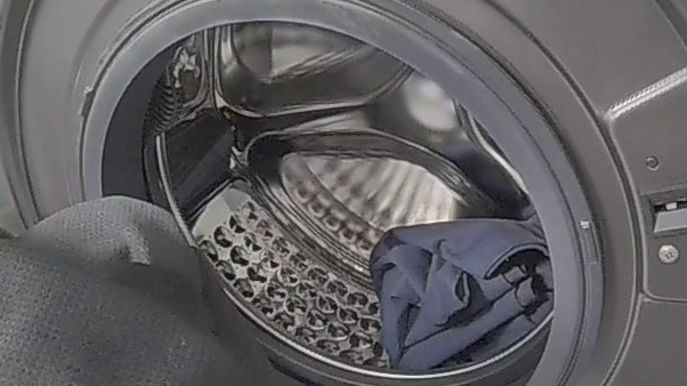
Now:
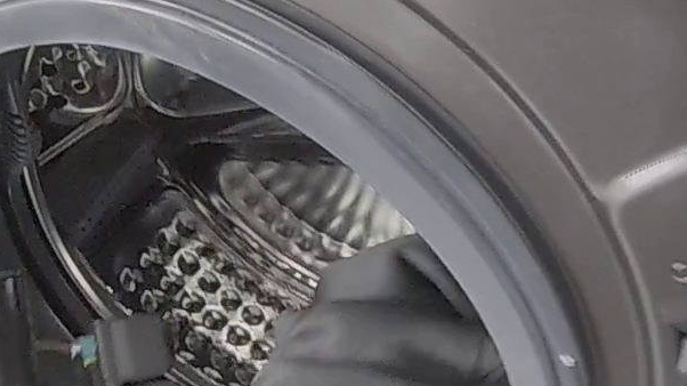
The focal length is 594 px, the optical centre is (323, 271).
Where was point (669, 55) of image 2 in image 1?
[634, 35]
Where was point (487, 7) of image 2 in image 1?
[540, 10]
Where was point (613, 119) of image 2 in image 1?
[607, 71]
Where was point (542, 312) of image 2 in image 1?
[569, 192]
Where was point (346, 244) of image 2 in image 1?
[391, 231]
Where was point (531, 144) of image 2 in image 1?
[562, 87]
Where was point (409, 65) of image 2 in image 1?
[495, 42]
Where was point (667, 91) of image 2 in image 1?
[634, 55]
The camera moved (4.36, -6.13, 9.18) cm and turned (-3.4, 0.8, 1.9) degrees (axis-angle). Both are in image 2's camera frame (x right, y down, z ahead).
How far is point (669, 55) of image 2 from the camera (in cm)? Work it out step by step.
In image 1: (634, 35)
Lens distortion: too large to triangulate
Depth ≈ 9.9 cm
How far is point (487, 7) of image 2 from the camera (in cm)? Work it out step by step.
In image 1: (540, 10)
Lens distortion: too large to triangulate
Depth ≈ 11.1 cm
